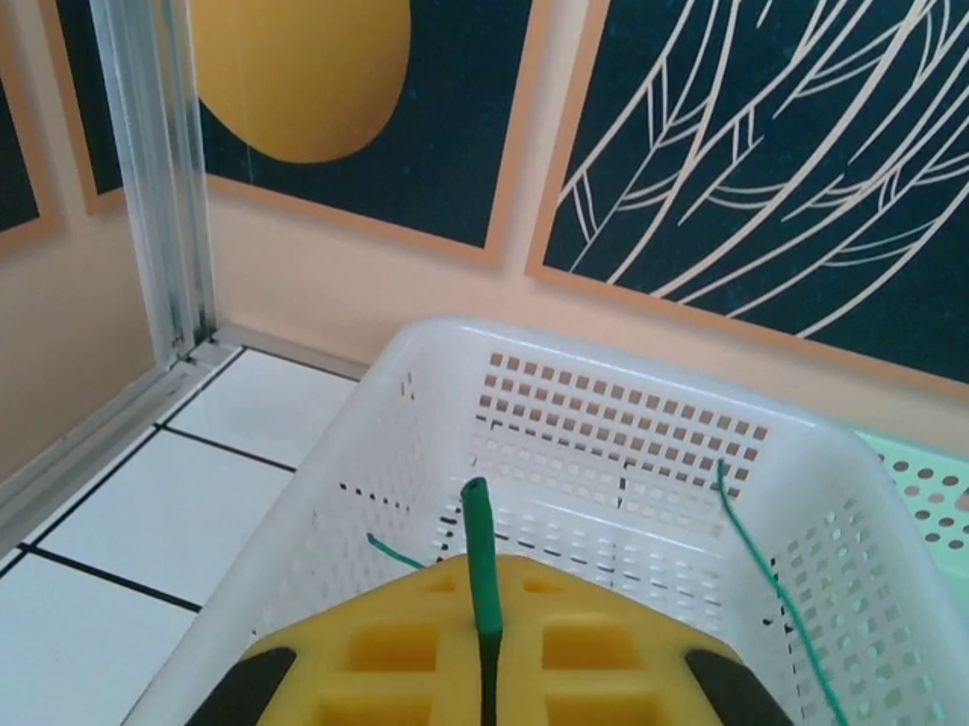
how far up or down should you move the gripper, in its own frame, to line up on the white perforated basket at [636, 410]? 10.7 centimetres down
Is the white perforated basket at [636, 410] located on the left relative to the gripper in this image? No
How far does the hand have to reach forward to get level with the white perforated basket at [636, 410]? 23.4 centimetres
